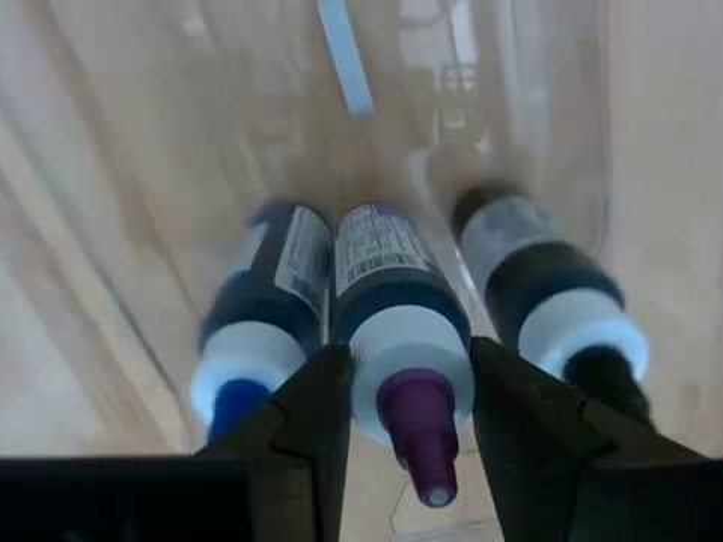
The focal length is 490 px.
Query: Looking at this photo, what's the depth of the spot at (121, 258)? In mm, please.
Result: 195 millimeters
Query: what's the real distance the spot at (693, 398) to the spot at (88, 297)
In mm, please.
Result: 285 millimeters
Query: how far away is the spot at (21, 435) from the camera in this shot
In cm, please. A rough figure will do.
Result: 24 centimeters
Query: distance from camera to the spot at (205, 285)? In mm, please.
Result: 202 millimeters
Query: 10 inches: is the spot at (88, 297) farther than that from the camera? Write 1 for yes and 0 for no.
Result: 0
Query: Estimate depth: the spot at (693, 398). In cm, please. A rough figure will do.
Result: 24 centimeters
